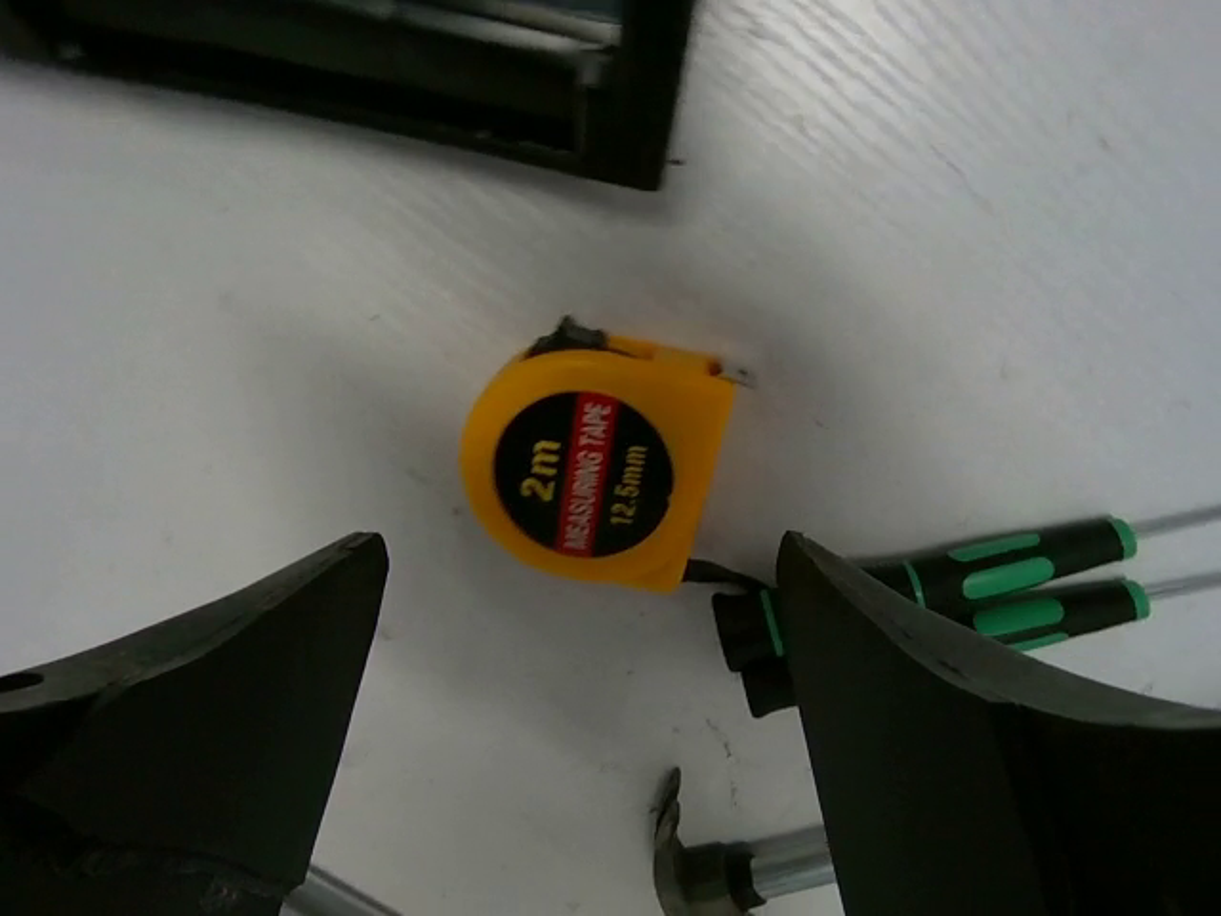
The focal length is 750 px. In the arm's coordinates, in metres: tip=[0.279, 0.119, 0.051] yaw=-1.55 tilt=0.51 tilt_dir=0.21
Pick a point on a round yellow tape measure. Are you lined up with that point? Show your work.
Round yellow tape measure: pixel (596, 464)
Spot straight below the gripper: (591, 511)
Error right in the image ~ 0.001 m
Error up in the image ~ 0.011 m
Image right, in the arm's axes = (cos(yaw), sin(yaw)) = (cos(-1.55), sin(-1.55)) = (0.021, -1.000)
Image up, in the arm's axes = (-sin(yaw), cos(yaw)) = (1.000, 0.021)
Move = error right * image right + error up * image up = 0.001 * (0.021, -1.000) + 0.011 * (1.000, 0.021) = (0.011, -0.001) m
New position = tip + move = (0.279, 0.119) + (0.011, -0.001) = (0.290, 0.118) m
Length of the move = sqrt(0.011**2 + (-0.001)**2) = 0.011 m
Lined up (within 0.02 m)? 0.011 < 0.02, so yes
